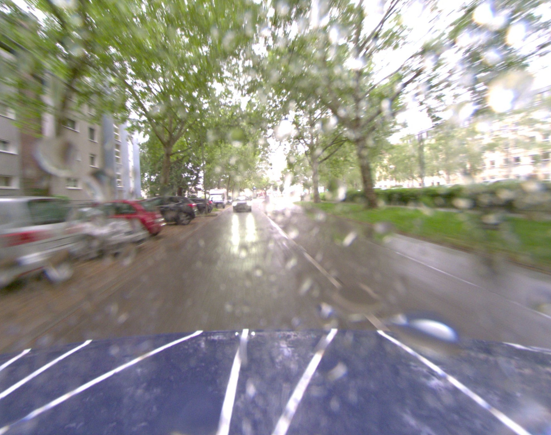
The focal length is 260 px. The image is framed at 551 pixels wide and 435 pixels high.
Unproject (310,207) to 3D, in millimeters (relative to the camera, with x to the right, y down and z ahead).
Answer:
(4012, -1270, 32169)

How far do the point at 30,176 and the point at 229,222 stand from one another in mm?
17196

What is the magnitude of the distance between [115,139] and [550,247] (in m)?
33.7

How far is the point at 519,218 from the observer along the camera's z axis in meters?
13.4

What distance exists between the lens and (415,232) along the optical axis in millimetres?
10413

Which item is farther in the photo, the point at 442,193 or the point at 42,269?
the point at 442,193

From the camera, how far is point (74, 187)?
22854 mm

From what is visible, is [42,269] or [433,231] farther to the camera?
[433,231]

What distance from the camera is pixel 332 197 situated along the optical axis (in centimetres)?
4335

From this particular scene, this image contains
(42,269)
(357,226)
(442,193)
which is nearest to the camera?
(42,269)

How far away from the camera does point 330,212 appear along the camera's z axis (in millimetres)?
23571

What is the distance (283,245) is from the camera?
900cm

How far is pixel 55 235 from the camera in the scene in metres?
4.38

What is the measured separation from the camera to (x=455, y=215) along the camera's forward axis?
14.6 meters

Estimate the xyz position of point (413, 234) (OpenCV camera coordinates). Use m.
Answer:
(4.89, 0.59, 10.14)

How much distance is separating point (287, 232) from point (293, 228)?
4.97 feet

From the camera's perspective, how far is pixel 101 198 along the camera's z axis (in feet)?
86.5

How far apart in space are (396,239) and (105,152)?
30.0 meters

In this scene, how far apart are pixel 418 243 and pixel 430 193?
14305 mm

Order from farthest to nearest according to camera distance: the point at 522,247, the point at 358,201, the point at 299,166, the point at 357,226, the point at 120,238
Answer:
1. the point at 299,166
2. the point at 358,201
3. the point at 357,226
4. the point at 522,247
5. the point at 120,238

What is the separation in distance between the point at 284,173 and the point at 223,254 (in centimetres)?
6386

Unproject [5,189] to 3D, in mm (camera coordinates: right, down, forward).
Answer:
(-20181, -2027, 17278)

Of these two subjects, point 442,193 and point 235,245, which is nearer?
point 235,245
